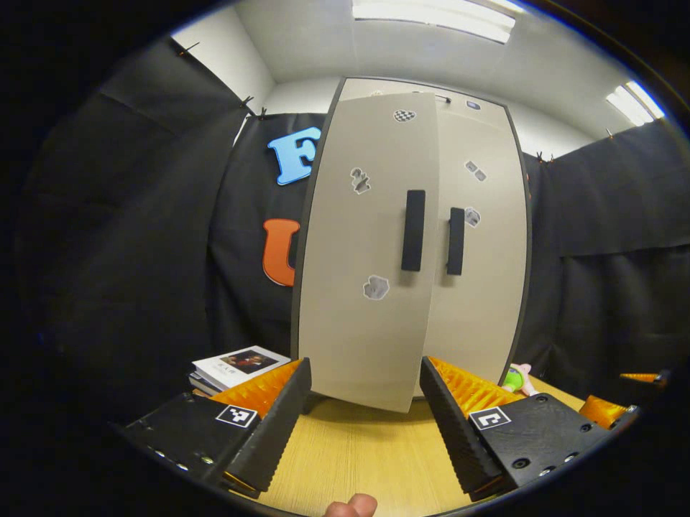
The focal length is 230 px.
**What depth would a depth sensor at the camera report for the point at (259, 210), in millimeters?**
Relative to the camera, the point at (259, 210) sits at a depth of 943 mm.

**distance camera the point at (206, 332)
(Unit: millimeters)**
From the look of it, the point at (206, 332) is 844 mm from the camera.

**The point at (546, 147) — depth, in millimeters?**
The point at (546, 147) is at a depth of 896 mm.

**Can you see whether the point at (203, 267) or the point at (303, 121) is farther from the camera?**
In terms of distance to the camera, between the point at (203, 267) and the point at (303, 121) the larger belongs to the point at (303, 121).

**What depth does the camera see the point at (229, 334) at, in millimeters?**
Looking through the camera, the point at (229, 334) is about 913 mm away.

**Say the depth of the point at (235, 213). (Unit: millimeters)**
Looking through the camera, the point at (235, 213) is about 921 mm away.

